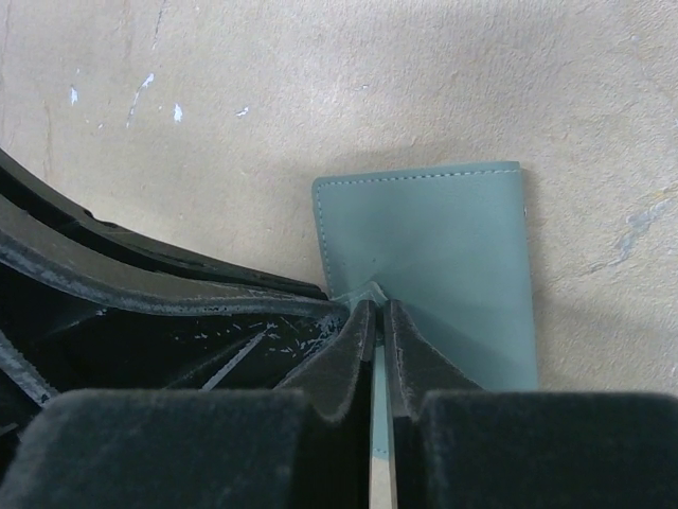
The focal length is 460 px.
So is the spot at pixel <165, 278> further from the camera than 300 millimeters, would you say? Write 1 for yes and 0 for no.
0
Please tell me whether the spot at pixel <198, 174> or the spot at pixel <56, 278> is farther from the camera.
the spot at pixel <198, 174>
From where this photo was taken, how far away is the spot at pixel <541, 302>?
147 millimeters
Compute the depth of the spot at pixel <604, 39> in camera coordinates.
124 millimeters
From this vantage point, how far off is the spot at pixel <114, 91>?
228 millimeters
